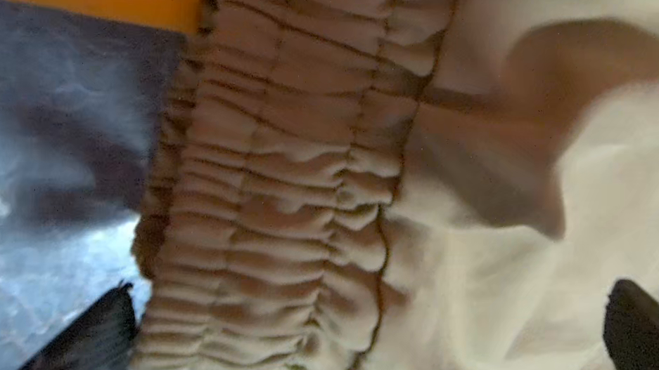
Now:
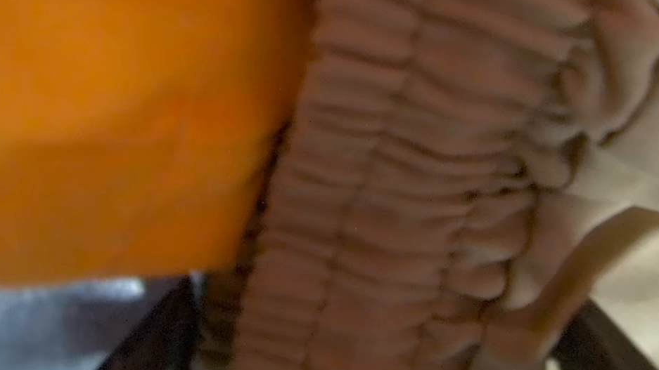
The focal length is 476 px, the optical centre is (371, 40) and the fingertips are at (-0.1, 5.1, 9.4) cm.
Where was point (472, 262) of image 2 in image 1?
[404, 36]
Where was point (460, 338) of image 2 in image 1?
[396, 110]
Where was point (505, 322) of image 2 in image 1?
[436, 102]
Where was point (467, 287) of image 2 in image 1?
[401, 59]
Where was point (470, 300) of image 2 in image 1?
[405, 76]
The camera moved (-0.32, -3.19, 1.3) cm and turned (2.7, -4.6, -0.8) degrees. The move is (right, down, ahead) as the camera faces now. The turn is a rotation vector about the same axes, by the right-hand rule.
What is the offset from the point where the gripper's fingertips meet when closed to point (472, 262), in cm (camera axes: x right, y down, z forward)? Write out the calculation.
Same point in image 1: (404, 36)
Lens distortion: small
Without the rotation = (404, 36) rotated by (-2.7, 4.6, 0.8) degrees = (443, 59)
Shift in y = 59 - 262 = -203 px
Pixels from centre = 59 - 40 = 19 px
Depth = (focal length · move down - pixels from centre · move ahead) / shift = (476 · (-3.19) - 19 · 1.3) / (-203) = (-1518.44 - 24.7) / (-203) = -1543.14 / (-203) = 7.6 cm
Right of the camera ≈ 1.6 cm
Down from the camera ≈ 3.3 cm
Offset = (right, down, depth) - fingertips = (1.6, 3.3, 7.6) - (-0.1, 5.1, 9.4) = (1.7, -1.8, -1.8) cm
Between the fingers? no
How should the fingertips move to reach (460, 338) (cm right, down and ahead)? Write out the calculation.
Same point in image 1: (396, 110)
Lens distortion: small
Without the rotation = (396, 110) rotated by (-2.7, 4.6, 0.8) degrees = (434, 134)
Shift in y = 134 - 338 = -204 px
Pixels from centre = 134 - 40 = 94 px
Depth = (focal length · move down - pixels from centre · move ahead) / shift = (476 · (-3.19) - 94 · 1.3) / (-204) = (-1518.44 - 122.2) / (-204) = -1640.64 / (-204) = 8.0 cm
Right of the camera ≈ 1.5 cm
Down from the camera ≈ 4.7 cm
Offset = (right, down, depth) - fingertips = (1.5, 4.7, 8.0) - (-0.1, 5.1, 9.4) = (1.6, -0.4, -1.4) cm
Between the fingers? yes
